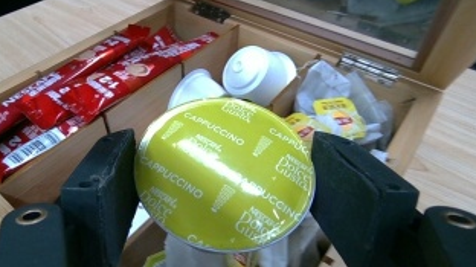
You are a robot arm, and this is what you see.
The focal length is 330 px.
Query: With an aperture of 100 millimeters, is the gripper too narrow for the lid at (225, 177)? Yes or no?
Result: no
Query: For the lid to reach the small cup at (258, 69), which depth direction relative to the camera is needed: farther or closer?
Result: farther
Query: To place the lid at the small cup, would a person move it down or up in the picture?
Result: up
